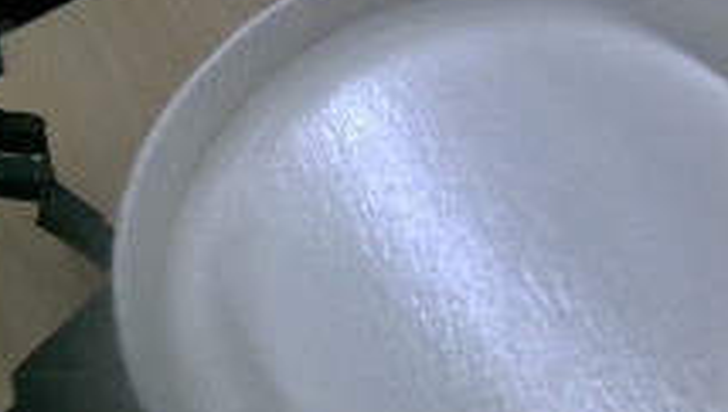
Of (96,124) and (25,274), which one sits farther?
(96,124)

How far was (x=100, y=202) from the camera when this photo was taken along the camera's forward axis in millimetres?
410

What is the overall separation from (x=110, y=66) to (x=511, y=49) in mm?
424

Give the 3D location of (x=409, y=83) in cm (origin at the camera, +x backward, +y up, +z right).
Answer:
(-8.6, 1.4, 0.6)

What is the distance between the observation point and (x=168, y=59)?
0.46 meters

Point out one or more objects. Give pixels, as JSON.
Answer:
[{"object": "top cup", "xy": [498, 270]}]

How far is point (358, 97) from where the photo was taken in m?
0.09

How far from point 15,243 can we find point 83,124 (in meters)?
0.08

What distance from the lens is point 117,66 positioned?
0.47 metres

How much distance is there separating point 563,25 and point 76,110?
41.7 cm

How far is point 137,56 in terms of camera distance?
46.8 centimetres

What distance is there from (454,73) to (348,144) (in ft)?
0.05

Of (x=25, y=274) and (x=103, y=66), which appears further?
(x=103, y=66)

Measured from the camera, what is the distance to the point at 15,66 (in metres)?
0.49

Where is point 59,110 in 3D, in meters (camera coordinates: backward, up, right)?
(-0.458, 0.056, -0.177)

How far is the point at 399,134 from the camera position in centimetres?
8.3

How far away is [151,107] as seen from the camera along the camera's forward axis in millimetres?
440

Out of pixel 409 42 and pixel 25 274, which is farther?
pixel 25 274
